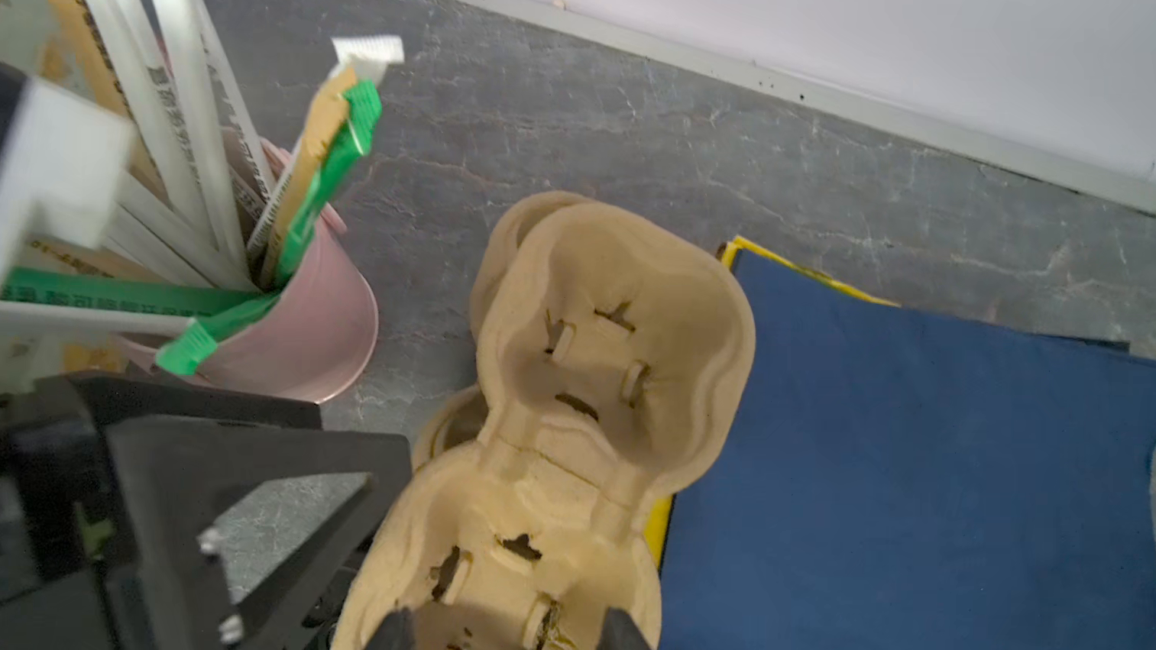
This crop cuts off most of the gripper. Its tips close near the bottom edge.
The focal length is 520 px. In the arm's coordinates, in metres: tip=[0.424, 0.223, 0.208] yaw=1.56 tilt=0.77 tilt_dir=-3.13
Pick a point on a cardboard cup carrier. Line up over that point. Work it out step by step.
Cardboard cup carrier: pixel (605, 382)
Spot straight below the gripper: (505, 572)
Error right in the picture ≈ 0.049 m
Error up in the picture ≈ 0.080 m
Picture right, in the arm's axes = (cos(yaw), sin(yaw)) = (cos(1.56), sin(1.56)) = (0.011, 1.000)
Picture up, in the arm's axes = (-sin(yaw), cos(yaw)) = (-1.000, 0.011)
Move = error right · picture right + error up · picture up = 0.049 · (0.011, 1.000) + 0.080 · (-1.000, 0.011) = (-0.079, 0.050) m
Goal = tip + move = (0.424, 0.223) + (-0.079, 0.050) = (0.345, 0.273) m
Length of the move = √((-0.079)² + 0.050²) = 0.093 m
Lined up already (within 0.02 m)? 0.093 ≥ 0.02, so no
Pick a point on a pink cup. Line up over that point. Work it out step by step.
Pink cup: pixel (303, 334)
Spot straight below the gripper: (505, 572)
Error right in the picture ≈ -0.087 m
Error up in the picture ≈ 0.093 m
Picture right, in the arm's axes = (cos(yaw), sin(yaw)) = (cos(1.56), sin(1.56)) = (0.011, 1.000)
Picture up, in the arm's axes = (-sin(yaw), cos(yaw)) = (-1.000, 0.011)
Move = error right · picture right + error up · picture up = -0.087 · (0.011, 1.000) + 0.093 · (-1.000, 0.011) = (-0.094, -0.086) m
Goal = tip + move = (0.424, 0.223) + (-0.094, -0.086) = (0.330, 0.137) m
Length of the move = √((-0.094)² + (-0.086)²) = 0.127 m
Lined up already (within 0.02 m)? 0.127 ≥ 0.02, so no
